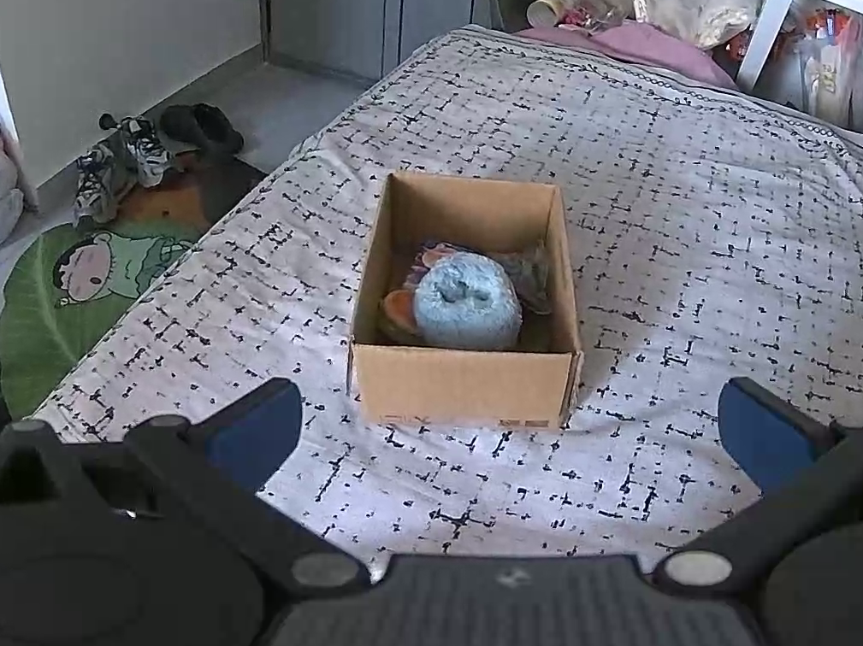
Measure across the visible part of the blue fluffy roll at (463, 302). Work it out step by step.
True span ~ 7.6 cm
Endpoints: (414, 302), (518, 302)
Span in pixels = 518 - 414 = 104 px
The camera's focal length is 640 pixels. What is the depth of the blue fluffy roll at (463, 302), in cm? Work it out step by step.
Depth = focal length * true span / span in pixels = 640 * 7.6 / 104 = 46.8 cm
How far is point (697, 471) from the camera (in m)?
0.437
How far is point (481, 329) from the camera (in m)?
0.451
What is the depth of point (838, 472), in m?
0.075
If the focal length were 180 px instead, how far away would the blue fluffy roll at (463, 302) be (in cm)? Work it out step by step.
Depth = focal length * true span / span in pixels = 180 * 7.6 / 104 = 13.2 cm
